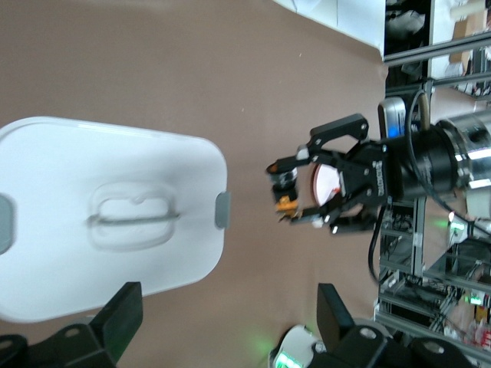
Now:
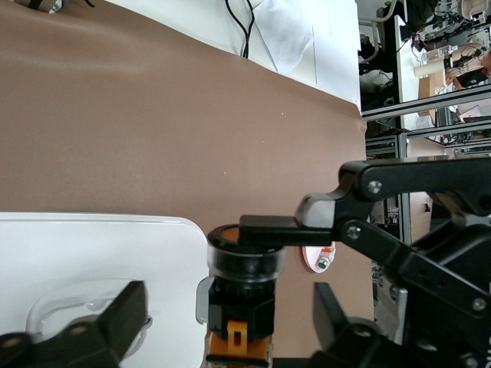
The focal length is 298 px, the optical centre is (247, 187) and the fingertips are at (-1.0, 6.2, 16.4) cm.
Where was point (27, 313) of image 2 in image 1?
[88, 198]
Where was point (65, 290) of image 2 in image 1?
[115, 185]
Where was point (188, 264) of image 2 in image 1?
[208, 177]
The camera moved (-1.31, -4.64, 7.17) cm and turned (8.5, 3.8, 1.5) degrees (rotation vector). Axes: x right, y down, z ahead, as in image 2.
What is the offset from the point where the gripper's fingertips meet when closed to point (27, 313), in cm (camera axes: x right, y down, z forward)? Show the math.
In image 1: (88, 198)
Lens distortion: small
Without the rotation = (88, 198) rotated by (-8.5, -3.8, -1.5) degrees = (59, 249)
Disparity in y = 249 - 313 = -64 px
Pixels from centre = 249 - 187 = 62 px
Depth = (focal length * move down - pixels from centre * move ahead) / disparity = (298 * (-4.64) - 62 * 7.17) / (-64) = (-1382.72 - 444.54) / (-64) = -1827.26 / (-64) = 28.6 cm
Right of the camera ≈ -21.5 cm
Down from the camera ≈ 12.2 cm
Offset = (right, down, depth) - fingertips = (-21.5, 12.2, 28.6) - (-1.0, 6.2, 16.4) = (-20.5, 6.0, 12.2) cm
Between the fingers? no
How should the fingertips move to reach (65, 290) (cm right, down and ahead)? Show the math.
In image 1: (115, 185)
Lens distortion: small
Without the rotation = (115, 185) rotated by (-8.5, -3.8, -1.5) degrees = (90, 234)
Disparity in y = 234 - 290 = -56 px
Pixels from centre = 234 - 187 = 47 px
Depth = (focal length * move down - pixels from centre * move ahead) / disparity = (298 * (-4.64) - 47 * 7.17) / (-56) = (-1382.72 - 336.99) / (-56) = -1719.71 / (-56) = 30.7 cm
Right of the camera ≈ -19.0 cm
Down from the camera ≈ 10.7 cm
Offset = (right, down, depth) - fingertips = (-19.0, 10.7, 30.7) - (-1.0, 6.2, 16.4) = (-18.0, 4.5, 14.3) cm
Between the fingers? no
